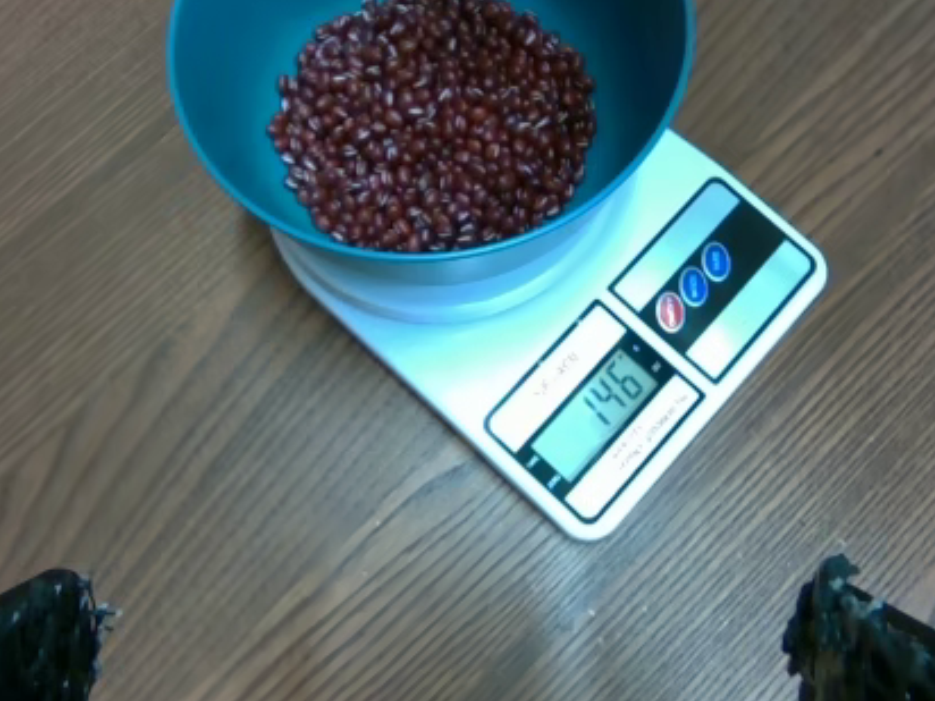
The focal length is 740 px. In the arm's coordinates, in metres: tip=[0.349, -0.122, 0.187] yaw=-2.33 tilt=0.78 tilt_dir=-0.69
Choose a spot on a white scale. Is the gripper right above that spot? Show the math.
White scale: pixel (759, 284)
Where the gripper would land: (487, 602)
Offset right in the picture: about 0.108 m
Offset up in the picture: about 0.120 m
Picture right, in the arm's axes = (cos(yaw), sin(yaw)) = (cos(-2.33), sin(-2.33)) = (-0.688, -0.725)
Picture up, in the arm's axes = (-sin(yaw), cos(yaw)) = (0.725, -0.688)
Move = offset right * picture right + offset up * picture up = 0.108 * (-0.688, -0.725) + 0.120 * (0.725, -0.688) = (0.013, -0.161) m
New position = tip + move = (0.349, -0.122) + (0.013, -0.161) = (0.362, -0.283) m
Distance to move = sqrt(0.013^2 + (-0.161)^2) = 0.162 m
Lined up (within 0.02 m)? 0.162 >= 0.02, so no
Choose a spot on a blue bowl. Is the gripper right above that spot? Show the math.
Blue bowl: pixel (230, 128)
Where the gripper would land: (487, 602)
Offset right in the picture: about -0.088 m
Offset up in the picture: about 0.158 m
Picture right, in the arm's axes = (cos(yaw), sin(yaw)) = (cos(-2.33), sin(-2.33)) = (-0.688, -0.725)
Picture up, in the arm's axes = (-sin(yaw), cos(yaw)) = (0.725, -0.688)
Move = offset right * picture right + offset up * picture up = -0.088 * (-0.688, -0.725) + 0.158 * (0.725, -0.688) = (0.175, -0.045) m
New position = tip + move = (0.349, -0.122) + (0.175, -0.045) = (0.524, -0.167) m
Distance to move = sqrt(0.175^2 + (-0.045)^2) = 0.181 m
Lined up (within 0.02 m)? 0.181 >= 0.02, so no
